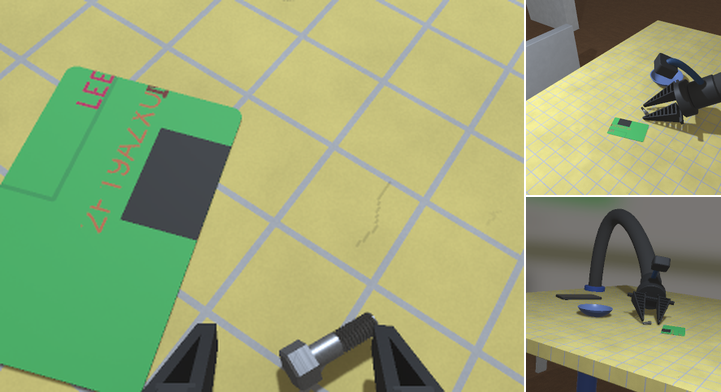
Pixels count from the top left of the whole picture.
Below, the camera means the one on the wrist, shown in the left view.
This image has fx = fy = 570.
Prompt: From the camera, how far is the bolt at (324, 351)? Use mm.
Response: 130

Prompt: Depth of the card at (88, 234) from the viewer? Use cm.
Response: 14.9

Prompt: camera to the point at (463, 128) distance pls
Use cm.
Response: 17.3

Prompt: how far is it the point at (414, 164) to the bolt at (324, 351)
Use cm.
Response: 6.4

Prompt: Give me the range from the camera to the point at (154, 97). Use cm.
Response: 17.1

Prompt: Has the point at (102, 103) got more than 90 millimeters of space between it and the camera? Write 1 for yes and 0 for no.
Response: 1

